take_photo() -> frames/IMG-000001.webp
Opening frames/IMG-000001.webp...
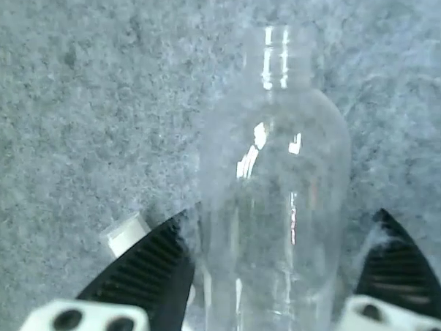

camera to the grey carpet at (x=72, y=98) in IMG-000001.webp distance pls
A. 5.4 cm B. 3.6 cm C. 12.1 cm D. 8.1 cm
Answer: C.
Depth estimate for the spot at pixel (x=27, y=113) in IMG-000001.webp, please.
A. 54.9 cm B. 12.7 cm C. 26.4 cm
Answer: B.
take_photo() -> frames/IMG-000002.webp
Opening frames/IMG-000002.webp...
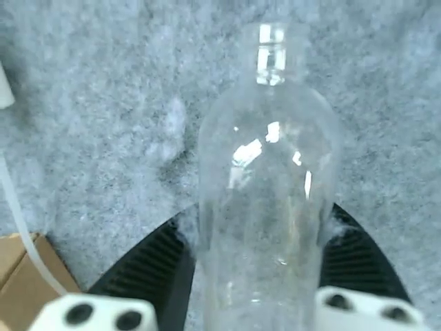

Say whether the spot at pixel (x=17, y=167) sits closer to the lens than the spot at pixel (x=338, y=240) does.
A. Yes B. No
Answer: B.
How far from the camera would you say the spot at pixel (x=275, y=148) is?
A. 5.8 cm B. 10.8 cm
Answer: B.
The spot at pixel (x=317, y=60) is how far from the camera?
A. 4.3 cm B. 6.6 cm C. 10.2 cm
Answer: C.
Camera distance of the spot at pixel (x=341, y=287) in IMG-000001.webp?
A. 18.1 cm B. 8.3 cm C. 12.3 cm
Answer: C.
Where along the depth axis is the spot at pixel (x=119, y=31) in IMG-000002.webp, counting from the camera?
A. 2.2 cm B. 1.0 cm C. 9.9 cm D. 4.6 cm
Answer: C.
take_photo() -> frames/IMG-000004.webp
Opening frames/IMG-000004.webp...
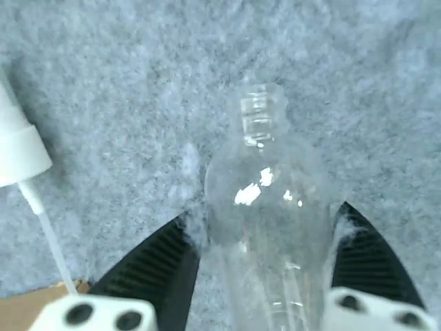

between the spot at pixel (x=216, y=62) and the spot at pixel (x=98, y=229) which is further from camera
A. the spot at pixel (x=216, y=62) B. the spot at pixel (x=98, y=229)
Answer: B.
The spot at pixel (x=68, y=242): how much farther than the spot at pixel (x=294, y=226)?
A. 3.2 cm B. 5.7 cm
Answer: A.
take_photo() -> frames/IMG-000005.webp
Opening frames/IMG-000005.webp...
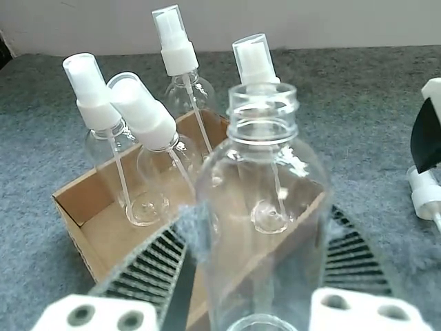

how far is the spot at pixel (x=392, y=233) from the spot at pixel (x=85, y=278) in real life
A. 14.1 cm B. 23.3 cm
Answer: B.
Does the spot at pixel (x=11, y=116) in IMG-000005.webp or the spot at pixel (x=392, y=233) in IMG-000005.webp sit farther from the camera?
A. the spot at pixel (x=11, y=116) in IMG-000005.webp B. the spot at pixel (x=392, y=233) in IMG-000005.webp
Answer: A.
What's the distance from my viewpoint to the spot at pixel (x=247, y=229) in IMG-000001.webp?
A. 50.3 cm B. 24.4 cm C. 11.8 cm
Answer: C.
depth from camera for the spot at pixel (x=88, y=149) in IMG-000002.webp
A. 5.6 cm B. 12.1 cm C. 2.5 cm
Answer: B.
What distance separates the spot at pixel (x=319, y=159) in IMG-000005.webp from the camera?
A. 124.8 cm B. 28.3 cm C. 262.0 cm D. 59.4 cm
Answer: B.
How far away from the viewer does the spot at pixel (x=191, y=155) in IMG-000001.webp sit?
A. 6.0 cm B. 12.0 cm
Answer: B.
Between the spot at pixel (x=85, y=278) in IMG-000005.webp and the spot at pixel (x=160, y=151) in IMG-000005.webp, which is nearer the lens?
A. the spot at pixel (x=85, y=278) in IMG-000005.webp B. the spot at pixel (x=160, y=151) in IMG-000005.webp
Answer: B.
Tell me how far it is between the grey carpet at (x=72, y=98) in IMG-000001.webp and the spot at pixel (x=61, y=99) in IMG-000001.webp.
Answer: 0.4 cm.
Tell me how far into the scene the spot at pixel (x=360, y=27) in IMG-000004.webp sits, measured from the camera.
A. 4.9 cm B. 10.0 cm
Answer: B.
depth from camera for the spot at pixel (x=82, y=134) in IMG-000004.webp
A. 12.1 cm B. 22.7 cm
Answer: A.
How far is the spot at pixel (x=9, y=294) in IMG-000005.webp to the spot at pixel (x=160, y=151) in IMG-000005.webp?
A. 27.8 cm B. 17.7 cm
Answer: B.
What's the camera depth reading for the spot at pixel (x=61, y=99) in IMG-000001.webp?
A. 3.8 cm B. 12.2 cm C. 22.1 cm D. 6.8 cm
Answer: B.
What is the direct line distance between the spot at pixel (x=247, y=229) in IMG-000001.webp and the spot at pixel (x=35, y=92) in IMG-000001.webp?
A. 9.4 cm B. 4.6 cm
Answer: A.
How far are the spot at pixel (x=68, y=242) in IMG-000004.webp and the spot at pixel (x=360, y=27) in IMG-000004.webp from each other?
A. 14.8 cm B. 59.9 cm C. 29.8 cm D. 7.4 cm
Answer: A.
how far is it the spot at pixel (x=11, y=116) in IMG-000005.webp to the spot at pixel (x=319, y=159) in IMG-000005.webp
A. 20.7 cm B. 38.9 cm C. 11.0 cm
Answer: B.
